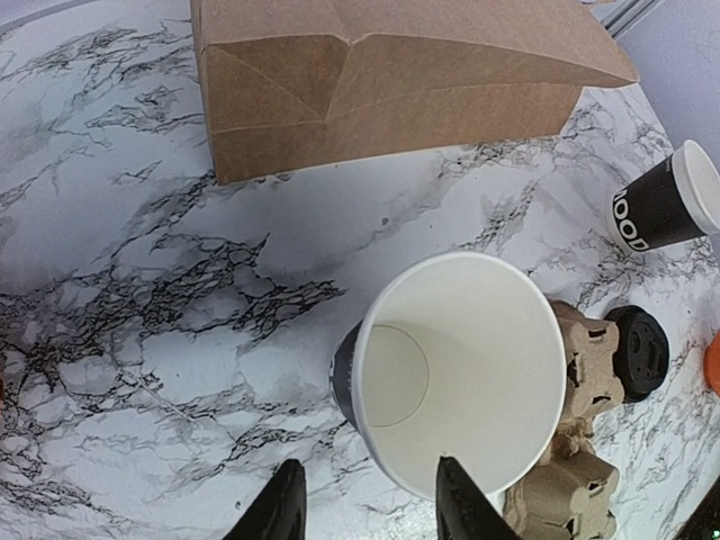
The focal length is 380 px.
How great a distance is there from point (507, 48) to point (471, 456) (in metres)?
0.196

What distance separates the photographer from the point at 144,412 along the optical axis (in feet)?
0.593

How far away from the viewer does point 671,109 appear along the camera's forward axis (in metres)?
0.459

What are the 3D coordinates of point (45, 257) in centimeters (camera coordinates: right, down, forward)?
(-20.2, -1.3, 18.0)

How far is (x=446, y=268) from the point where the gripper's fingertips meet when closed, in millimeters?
79

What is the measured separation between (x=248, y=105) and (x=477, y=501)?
17.4 cm

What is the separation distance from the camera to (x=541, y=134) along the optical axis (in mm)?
314

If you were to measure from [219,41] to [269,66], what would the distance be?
0.027 m

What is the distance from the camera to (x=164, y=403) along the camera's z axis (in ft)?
0.609

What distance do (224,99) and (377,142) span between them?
11.8 cm

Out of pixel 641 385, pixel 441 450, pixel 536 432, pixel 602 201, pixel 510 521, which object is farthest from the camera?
pixel 602 201

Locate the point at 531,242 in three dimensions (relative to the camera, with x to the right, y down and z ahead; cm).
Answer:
(13.1, -2.8, 28.4)

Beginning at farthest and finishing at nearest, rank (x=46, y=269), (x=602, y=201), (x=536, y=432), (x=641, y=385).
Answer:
1. (x=602, y=201)
2. (x=641, y=385)
3. (x=46, y=269)
4. (x=536, y=432)

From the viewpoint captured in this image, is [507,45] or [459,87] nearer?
[507,45]

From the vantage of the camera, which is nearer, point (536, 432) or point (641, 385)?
point (536, 432)

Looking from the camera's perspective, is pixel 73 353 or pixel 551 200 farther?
pixel 551 200

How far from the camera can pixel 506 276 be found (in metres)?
0.140

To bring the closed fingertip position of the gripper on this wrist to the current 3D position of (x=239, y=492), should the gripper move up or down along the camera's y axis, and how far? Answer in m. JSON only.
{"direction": "down", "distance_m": 0.069}

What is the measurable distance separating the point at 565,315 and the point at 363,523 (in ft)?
0.658

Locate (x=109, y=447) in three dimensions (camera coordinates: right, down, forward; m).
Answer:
(-0.148, 0.097, 0.169)

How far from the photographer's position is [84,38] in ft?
0.708

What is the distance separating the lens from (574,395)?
0.204 metres

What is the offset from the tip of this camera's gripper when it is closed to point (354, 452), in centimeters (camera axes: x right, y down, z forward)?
(-0.8, 5.1, 11.6)

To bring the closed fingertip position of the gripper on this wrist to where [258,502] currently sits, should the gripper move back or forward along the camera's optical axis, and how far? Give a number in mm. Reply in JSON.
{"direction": "back", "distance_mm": 22}

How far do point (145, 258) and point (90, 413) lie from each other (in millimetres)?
99

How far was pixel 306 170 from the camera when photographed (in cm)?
24.3

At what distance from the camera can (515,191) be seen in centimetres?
29.2
